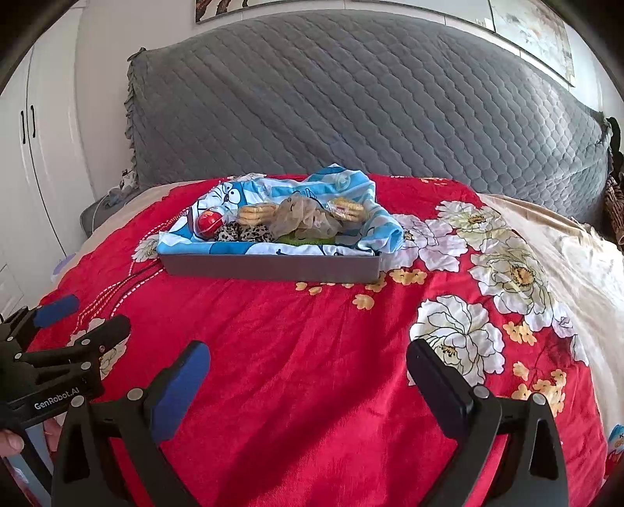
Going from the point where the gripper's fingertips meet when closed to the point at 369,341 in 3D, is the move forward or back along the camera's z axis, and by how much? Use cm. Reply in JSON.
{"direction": "forward", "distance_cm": 6.9}

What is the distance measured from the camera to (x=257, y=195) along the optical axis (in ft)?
1.459

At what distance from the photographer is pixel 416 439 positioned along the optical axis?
0.127 metres

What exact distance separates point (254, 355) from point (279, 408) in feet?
0.184

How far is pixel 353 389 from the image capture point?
163 mm

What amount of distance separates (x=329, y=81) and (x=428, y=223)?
47.7 centimetres

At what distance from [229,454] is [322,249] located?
21.5 cm

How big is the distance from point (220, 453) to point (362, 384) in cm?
12.2

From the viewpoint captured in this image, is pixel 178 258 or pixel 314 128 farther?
pixel 314 128

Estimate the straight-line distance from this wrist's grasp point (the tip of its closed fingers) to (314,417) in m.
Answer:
0.071

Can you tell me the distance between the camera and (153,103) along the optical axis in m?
0.532

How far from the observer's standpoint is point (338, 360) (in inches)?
7.45

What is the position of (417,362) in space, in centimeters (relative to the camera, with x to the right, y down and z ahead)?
(5.0, 4.1, 9.7)

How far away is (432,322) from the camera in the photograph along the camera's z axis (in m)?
0.197

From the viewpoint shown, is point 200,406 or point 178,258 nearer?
point 200,406

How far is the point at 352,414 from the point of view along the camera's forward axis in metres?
0.143

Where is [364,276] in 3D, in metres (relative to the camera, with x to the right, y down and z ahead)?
(0.061, 0.005, 0.259)

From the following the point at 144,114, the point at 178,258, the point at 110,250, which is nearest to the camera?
the point at 178,258

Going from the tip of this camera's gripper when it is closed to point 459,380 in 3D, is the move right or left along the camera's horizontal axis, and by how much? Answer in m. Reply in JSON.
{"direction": "right", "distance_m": 0.057}

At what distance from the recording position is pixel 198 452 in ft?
0.422

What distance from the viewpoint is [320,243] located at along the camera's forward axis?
0.289 m

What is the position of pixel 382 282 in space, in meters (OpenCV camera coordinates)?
(0.080, 0.011, 0.257)

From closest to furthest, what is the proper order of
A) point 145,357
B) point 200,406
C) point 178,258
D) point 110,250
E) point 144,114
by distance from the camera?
point 200,406
point 145,357
point 178,258
point 110,250
point 144,114

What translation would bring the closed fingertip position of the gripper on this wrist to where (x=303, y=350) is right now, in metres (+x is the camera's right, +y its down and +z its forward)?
(-0.006, 0.031, 0.072)

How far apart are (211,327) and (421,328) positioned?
205mm

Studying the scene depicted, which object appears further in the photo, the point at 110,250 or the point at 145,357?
the point at 110,250

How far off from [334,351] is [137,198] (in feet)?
2.574
